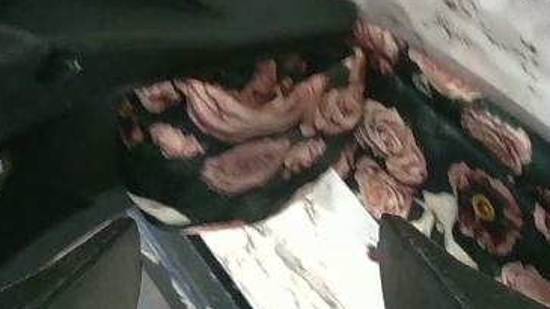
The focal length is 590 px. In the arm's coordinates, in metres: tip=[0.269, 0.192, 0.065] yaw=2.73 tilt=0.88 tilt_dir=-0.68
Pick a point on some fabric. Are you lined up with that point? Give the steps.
Fabric: at (223, 146)
Going straight down, the gripper lands at: (381, 152)
Error right in the picture ≈ -0.016 m
Error up in the picture ≈ 0.016 m
Picture right, in the arm's axes = (cos(yaw), sin(yaw)) = (cos(2.73), sin(2.73)) = (-0.916, 0.400)
Picture up, in the arm's axes = (-sin(yaw), cos(yaw)) = (-0.400, -0.916)
Move = error right × picture right + error up × picture up = -0.016 × (-0.916, 0.400) + 0.016 × (-0.400, -0.916) = (0.008, -0.021) m
Target = tip + move = (0.269, 0.192) + (0.008, -0.021) = (0.277, 0.171) m
Distance to move = √(0.008² + (-0.021)²) = 0.022 m
Lined up (within 0.02 m)? 0.022 ≥ 0.02, so no
